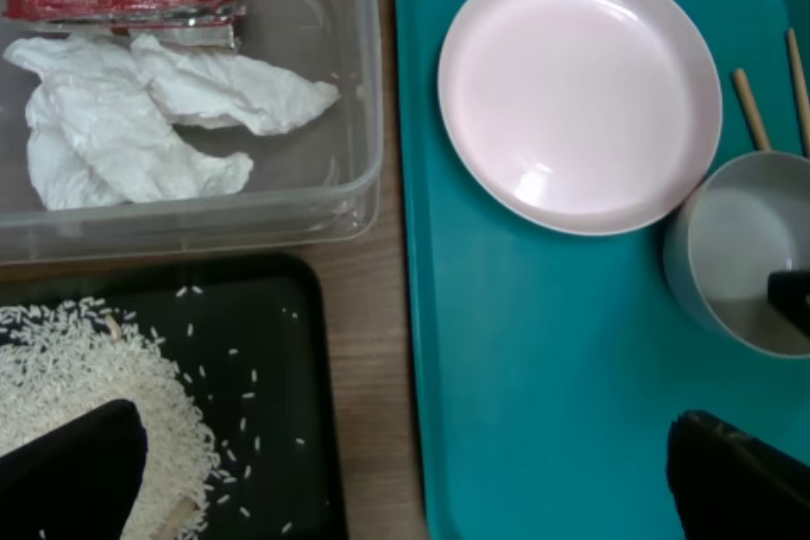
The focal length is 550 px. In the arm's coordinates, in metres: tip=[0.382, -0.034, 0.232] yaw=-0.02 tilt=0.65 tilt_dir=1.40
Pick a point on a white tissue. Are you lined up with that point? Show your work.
White tissue: pixel (213, 88)
Going straight down, the gripper lands at: (361, 365)
Offset right in the image ≈ -0.086 m
Offset up in the image ≈ 0.148 m
Image right, in the arm's axes = (cos(yaw), sin(yaw)) = (cos(-0.02), sin(-0.02)) = (1.000, -0.020)
Image up, in the arm's axes = (-sin(yaw), cos(yaw)) = (0.020, 1.000)
Move = offset right * image right + offset up * image up = -0.086 * (1.000, -0.020) + 0.148 * (0.020, 1.000) = (-0.083, 0.150) m
Goal = tip + move = (0.382, -0.034) + (-0.083, 0.150) = (0.299, 0.116) m
Length of the move = sqrt((-0.083)^2 + 0.150^2) = 0.171 m
Lined up (within 0.02 m)? 0.171 >= 0.02, so no
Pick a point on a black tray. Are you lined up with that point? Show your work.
Black tray: pixel (256, 314)
Going straight down, the gripper lands at: (361, 365)
Offset right in the image ≈ -0.064 m
Offset up in the image ≈ 0.030 m
Image right, in the arm's axes = (cos(yaw), sin(yaw)) = (cos(-0.02), sin(-0.02)) = (1.000, -0.020)
Image up, in the arm's axes = (-sin(yaw), cos(yaw)) = (0.020, 1.000)
Move = offset right * image right + offset up * image up = -0.064 * (1.000, -0.020) + 0.030 * (0.020, 1.000) = (-0.063, 0.031) m
Goal = tip + move = (0.382, -0.034) + (-0.063, 0.031) = (0.319, -0.003) m
Length of the move = sqrt((-0.063)^2 + 0.031^2) = 0.070 m
Lined up (within 0.02 m)? 0.070 >= 0.02, so no
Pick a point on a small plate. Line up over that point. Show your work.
Small plate: pixel (579, 82)
Going straight down, the gripper lands at: (361, 365)
Offset right in the image ≈ 0.140 m
Offset up in the image ≈ 0.188 m
Image right, in the arm's axes = (cos(yaw), sin(yaw)) = (cos(-0.02), sin(-0.02)) = (1.000, -0.020)
Image up, in the arm's axes = (-sin(yaw), cos(yaw)) = (0.020, 1.000)
Move = offset right * image right + offset up * image up = 0.140 * (1.000, -0.020) + 0.188 * (0.020, 1.000) = (0.144, 0.185) m
Goal = tip + move = (0.382, -0.034) + (0.144, 0.185) = (0.526, 0.151) m
Length of the move = sqrt(0.144^2 + 0.185^2) = 0.234 m
Lined up before the move (within 0.02 m)? 0.234 >= 0.02, so no
